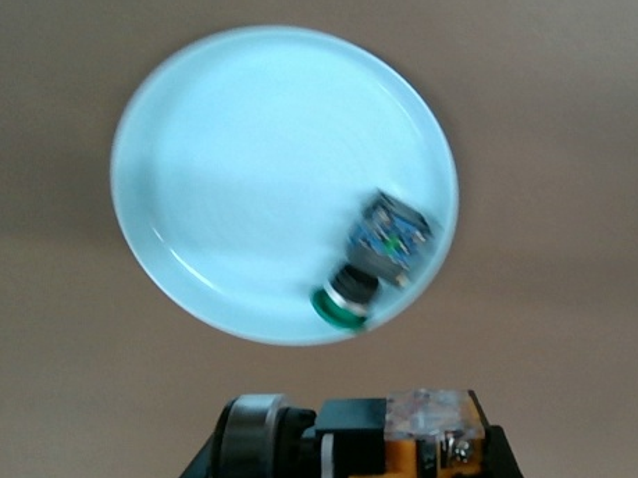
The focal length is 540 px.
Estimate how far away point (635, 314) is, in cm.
37.3
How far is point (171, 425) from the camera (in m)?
0.385
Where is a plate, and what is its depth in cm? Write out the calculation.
Position in the image: (257, 142)
Edge pixels: (111, 185), (456, 185)
Apparent span = 456 - 111 = 345 px
Real span: about 18.5 cm
Depth = focal length * real span / apparent span = 540 * 18.5 / 345 = 29.0 cm
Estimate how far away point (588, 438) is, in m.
0.425
